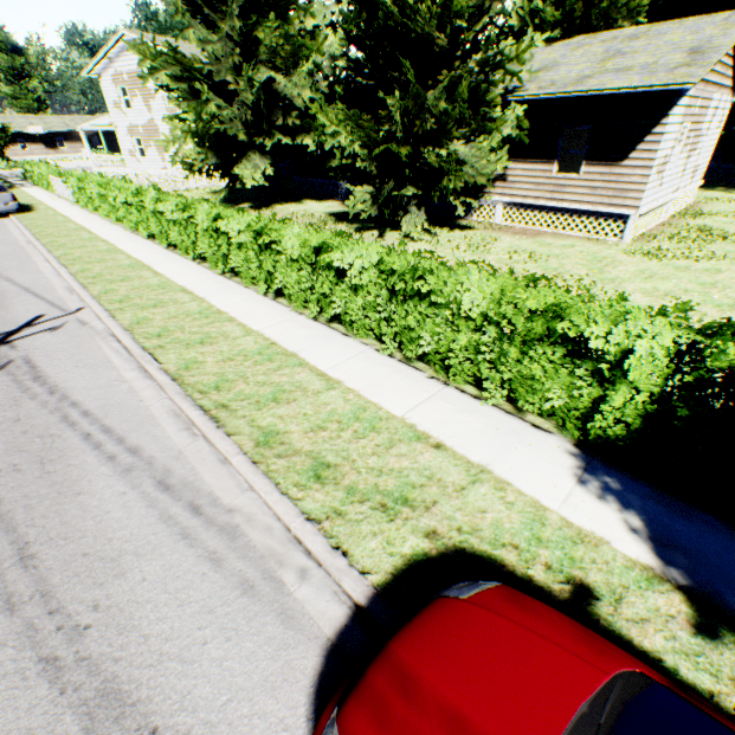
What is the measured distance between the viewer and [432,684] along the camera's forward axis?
213 centimetres

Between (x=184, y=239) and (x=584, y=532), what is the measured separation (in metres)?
13.3

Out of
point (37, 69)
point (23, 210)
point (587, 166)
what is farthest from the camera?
point (37, 69)

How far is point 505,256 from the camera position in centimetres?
1230

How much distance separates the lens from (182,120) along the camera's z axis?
1970 cm

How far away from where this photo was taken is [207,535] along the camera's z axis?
406cm

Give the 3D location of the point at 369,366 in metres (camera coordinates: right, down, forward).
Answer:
(0.04, -0.02, 6.63)

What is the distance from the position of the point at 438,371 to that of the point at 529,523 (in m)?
2.79

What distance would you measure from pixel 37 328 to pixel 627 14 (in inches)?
922

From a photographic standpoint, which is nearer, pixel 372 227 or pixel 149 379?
pixel 149 379

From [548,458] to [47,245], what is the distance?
60.6ft

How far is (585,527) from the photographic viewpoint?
390 centimetres

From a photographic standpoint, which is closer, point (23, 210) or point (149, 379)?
point (149, 379)

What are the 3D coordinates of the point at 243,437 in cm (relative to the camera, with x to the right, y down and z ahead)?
(-169, 95, 516)

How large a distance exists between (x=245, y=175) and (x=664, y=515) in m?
20.6

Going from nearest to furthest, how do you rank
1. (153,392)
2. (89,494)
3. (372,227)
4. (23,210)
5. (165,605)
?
(165,605) → (89,494) → (153,392) → (372,227) → (23,210)

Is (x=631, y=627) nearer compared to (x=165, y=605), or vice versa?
(x=631, y=627)

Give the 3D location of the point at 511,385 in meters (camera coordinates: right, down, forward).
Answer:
(2.01, 0.25, 5.26)

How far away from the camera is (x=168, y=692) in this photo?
115 inches

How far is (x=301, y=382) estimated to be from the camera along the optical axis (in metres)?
6.23

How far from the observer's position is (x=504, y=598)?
2533 millimetres

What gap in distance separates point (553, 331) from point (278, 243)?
6.08 meters

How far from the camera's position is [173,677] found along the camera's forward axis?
3011 millimetres
